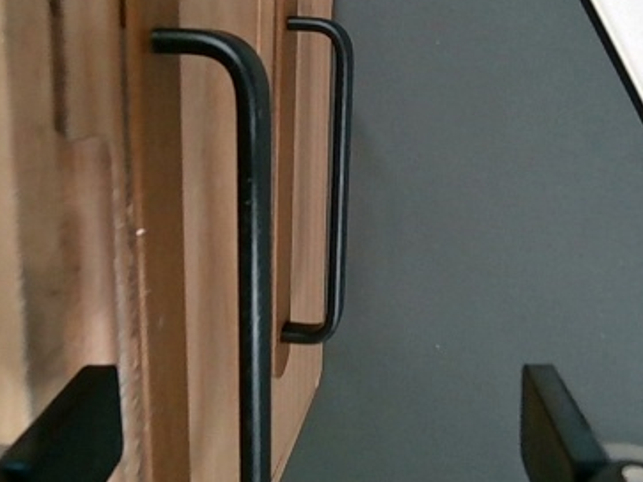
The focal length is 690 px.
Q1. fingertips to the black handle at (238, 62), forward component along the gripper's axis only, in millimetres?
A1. 38 millimetres

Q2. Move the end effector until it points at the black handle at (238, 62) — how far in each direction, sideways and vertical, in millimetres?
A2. left 22 millimetres, up 71 millimetres

